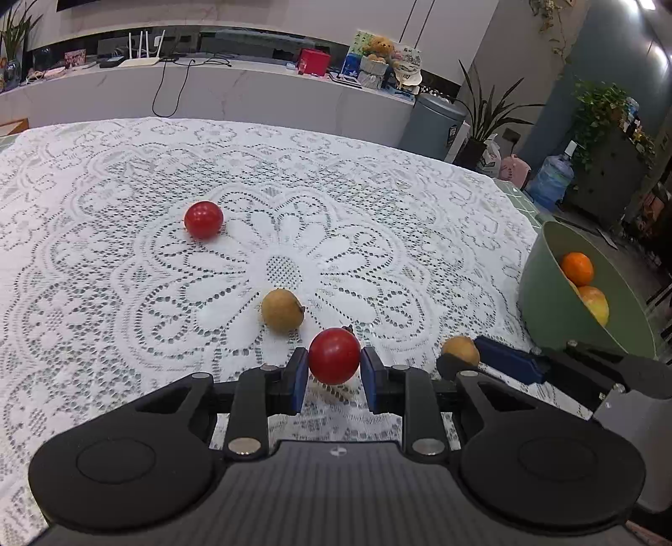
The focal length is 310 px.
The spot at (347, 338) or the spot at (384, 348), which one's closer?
the spot at (347, 338)
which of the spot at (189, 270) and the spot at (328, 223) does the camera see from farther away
the spot at (328, 223)
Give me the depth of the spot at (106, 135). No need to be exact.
0.32 m
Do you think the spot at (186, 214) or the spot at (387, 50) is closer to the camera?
the spot at (186, 214)
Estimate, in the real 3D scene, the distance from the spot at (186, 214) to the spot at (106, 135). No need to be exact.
0.28 m
